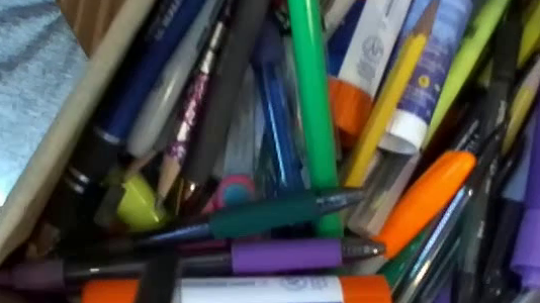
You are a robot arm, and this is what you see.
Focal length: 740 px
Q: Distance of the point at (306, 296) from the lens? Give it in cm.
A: 24.9 centimetres from the camera.
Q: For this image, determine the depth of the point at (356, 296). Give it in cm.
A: 25.1 centimetres.
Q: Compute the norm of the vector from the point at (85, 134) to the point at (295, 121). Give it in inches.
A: Around 2.9 inches, point to point.
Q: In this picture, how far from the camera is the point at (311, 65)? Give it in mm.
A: About 239 millimetres from the camera.
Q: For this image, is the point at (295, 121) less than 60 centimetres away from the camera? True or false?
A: true
